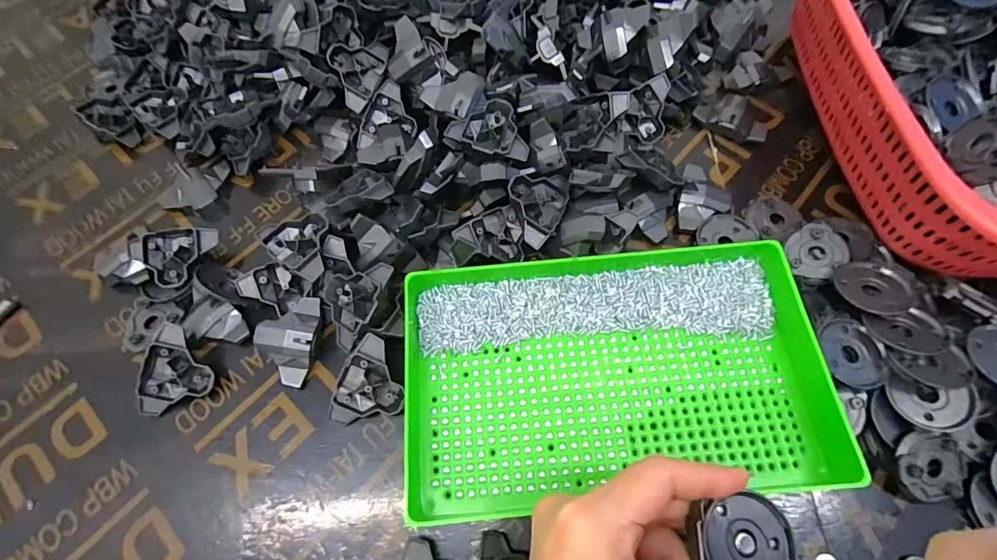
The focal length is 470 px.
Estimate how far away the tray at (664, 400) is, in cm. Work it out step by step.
Edges: (405, 412), (830, 373)
Actual size ~ 26.4 cm
Size in pixels = sqrt((830 - 405)**2 + (412 - 373)**2) = 427 px
Distance = focal length * actual size / size in pixels = 470 * 26.4 / 427 = 29.1 cm
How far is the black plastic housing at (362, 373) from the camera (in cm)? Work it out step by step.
Edges: (366, 333), (366, 417)
Actual size ~ 5.5 cm
Size in pixels = 417 - 333 = 84 px
Distance = focal length * actual size / size in pixels = 470 * 5.5 / 84 = 30.8 cm
